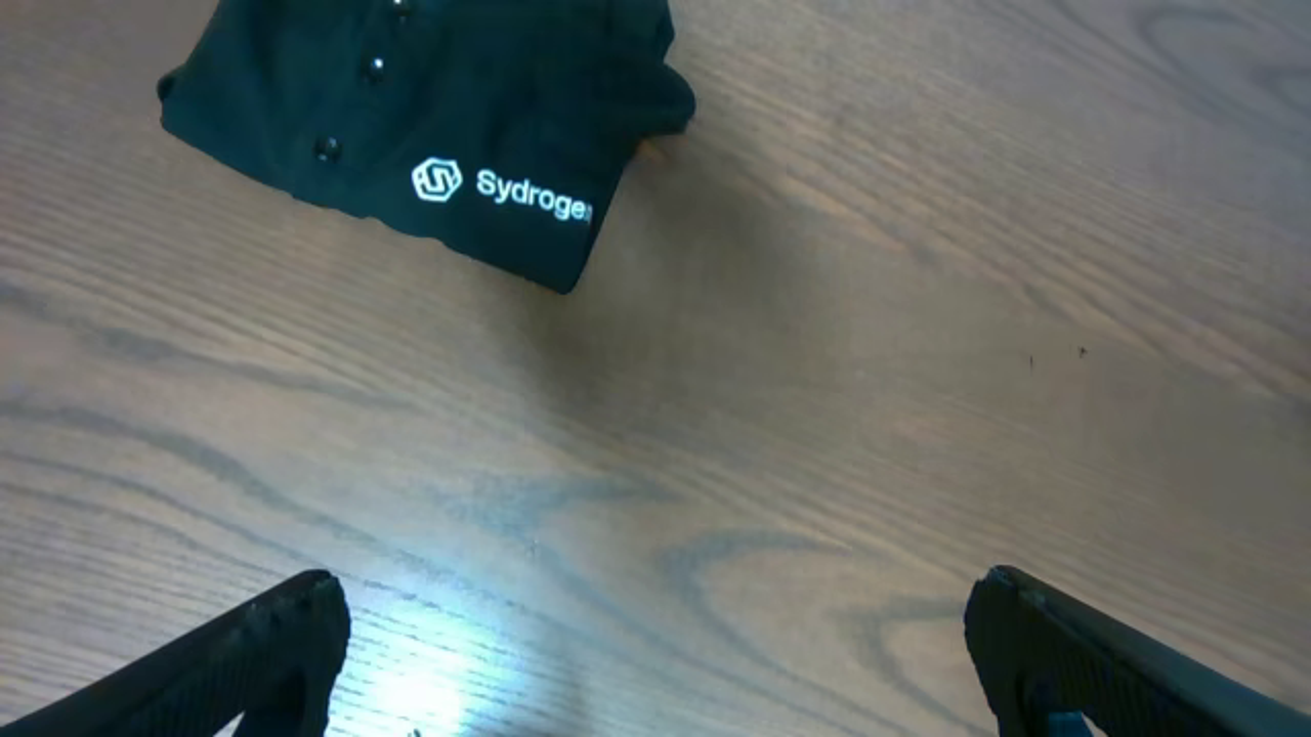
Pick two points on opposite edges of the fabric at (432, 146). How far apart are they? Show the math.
Actual span ≈ 22.0 cm
Opposite edges: (195, 146), (636, 146)
Span in pixels = 636 - 195 = 441 px
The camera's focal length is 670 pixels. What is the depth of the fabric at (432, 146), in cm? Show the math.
Distance = focal length · actual span / span in pixels = 670 · 22.0 / 441 = 33.4 cm
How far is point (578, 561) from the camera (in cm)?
34.0
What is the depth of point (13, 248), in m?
0.318
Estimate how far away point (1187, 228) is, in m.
0.450
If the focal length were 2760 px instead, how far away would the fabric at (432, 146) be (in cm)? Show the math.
Distance = focal length · actual span / span in pixels = 2760 · 22.0 / 441 = 137.7 cm
